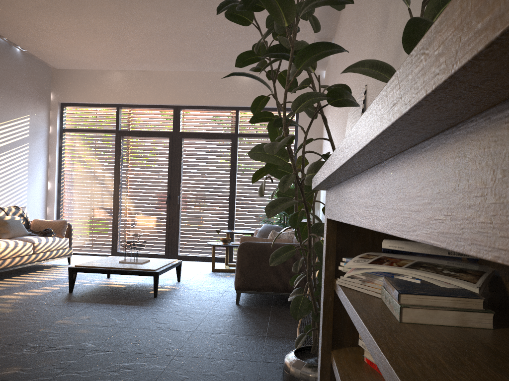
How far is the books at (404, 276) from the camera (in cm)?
120.0
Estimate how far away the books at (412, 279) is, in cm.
121.6
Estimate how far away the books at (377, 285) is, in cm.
117.3
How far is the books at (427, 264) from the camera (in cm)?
114.5
